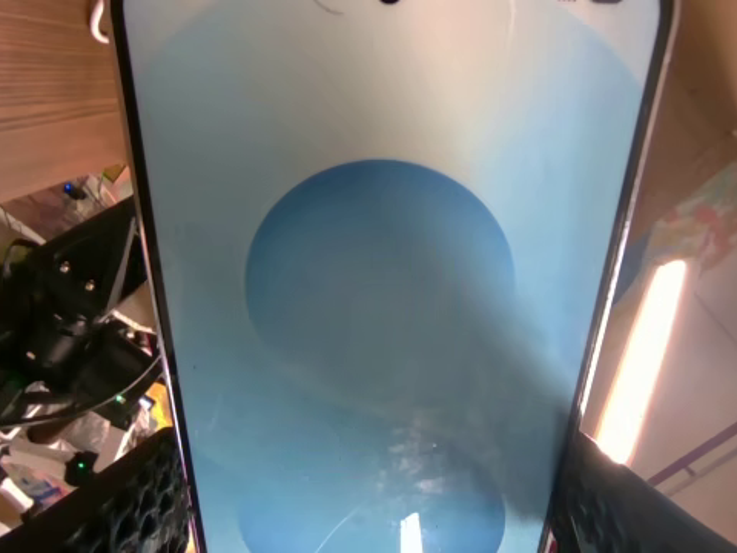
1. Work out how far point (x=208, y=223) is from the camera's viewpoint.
About 7.2cm
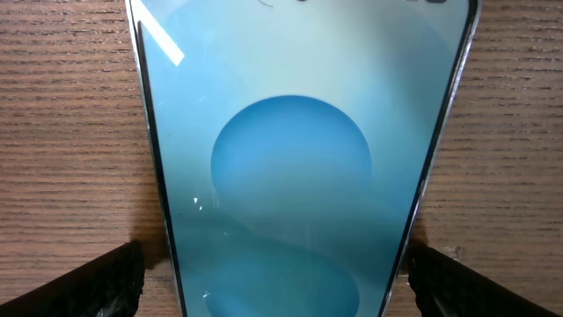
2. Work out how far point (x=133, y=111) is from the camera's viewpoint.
About 7.8cm
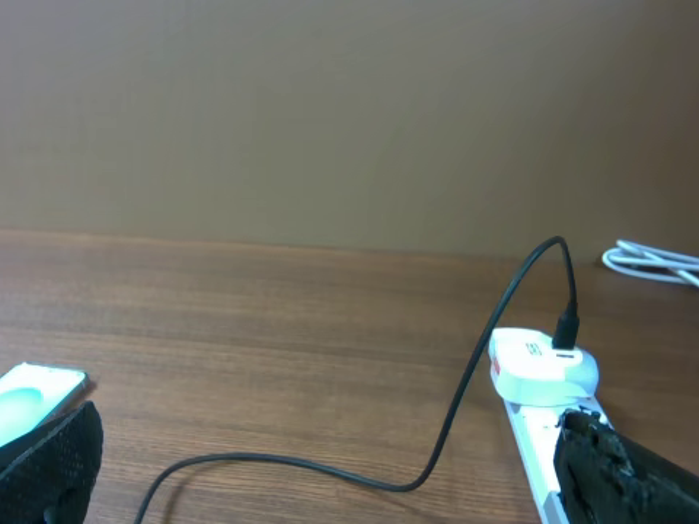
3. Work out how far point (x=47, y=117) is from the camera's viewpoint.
About 58.6cm
